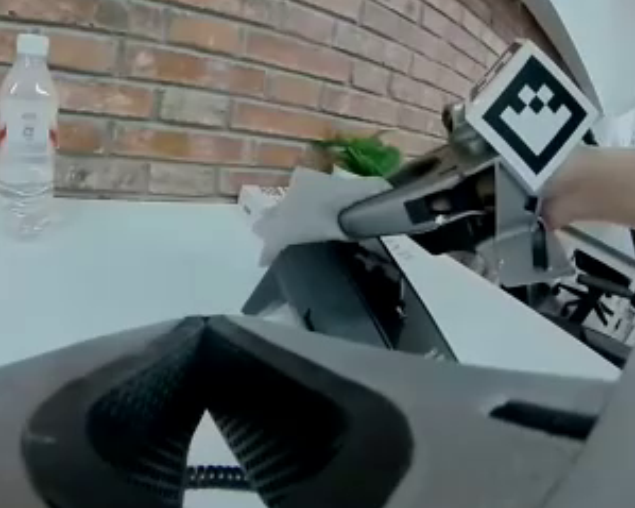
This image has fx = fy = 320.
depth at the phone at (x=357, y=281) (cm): 27.6
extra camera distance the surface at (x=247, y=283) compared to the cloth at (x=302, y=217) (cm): 8.2
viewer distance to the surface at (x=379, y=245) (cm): 32.6
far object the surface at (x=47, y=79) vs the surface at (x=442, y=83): surface at (x=442, y=83)
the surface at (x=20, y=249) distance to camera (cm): 25.0
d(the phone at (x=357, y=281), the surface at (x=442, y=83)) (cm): 73.1
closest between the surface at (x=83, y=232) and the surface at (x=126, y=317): surface at (x=126, y=317)
